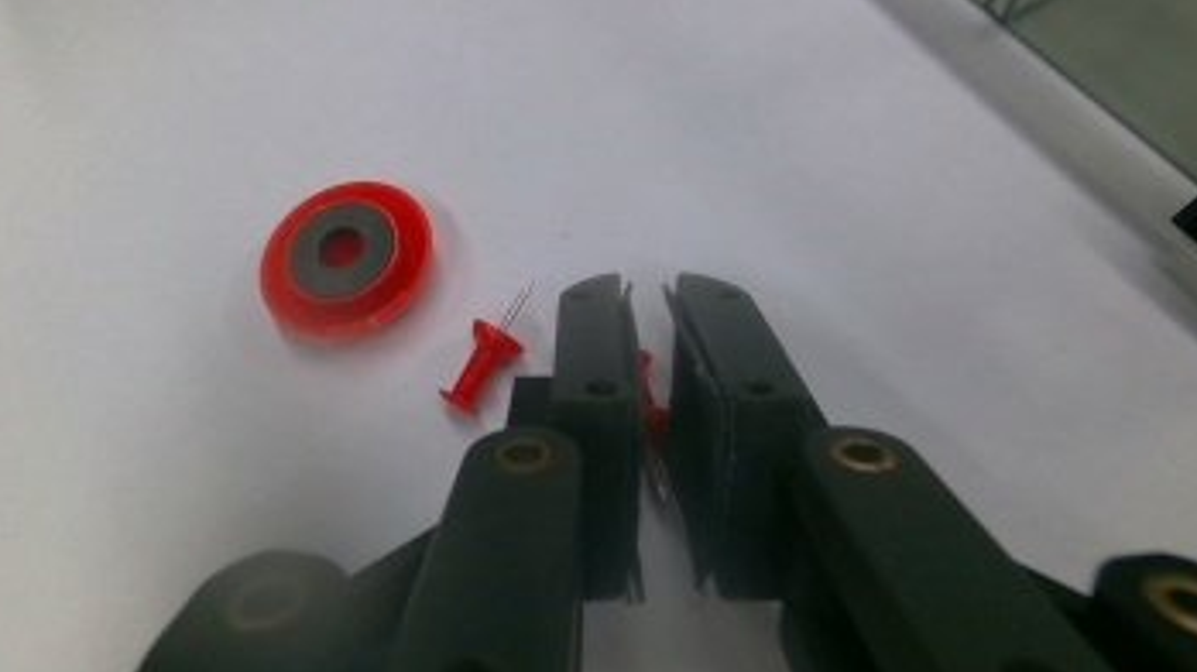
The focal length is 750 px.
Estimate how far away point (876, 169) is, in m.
0.125
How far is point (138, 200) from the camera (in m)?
0.144
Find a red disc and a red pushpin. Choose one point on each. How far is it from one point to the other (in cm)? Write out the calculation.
Red disc: pixel (348, 252), depth ~ 12.3 cm
Red pushpin: pixel (499, 348), depth ~ 11.3 cm
Difference across the image ~ 3.0 cm
Depth difference = 12.3 - 11.3 = 1.0 cm
Straight-line distance = sqrt(difference across the image**2 + depth difference**2) = sqrt(3.0**2 + 1.0**2) = 3.2 cm
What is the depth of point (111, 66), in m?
0.163
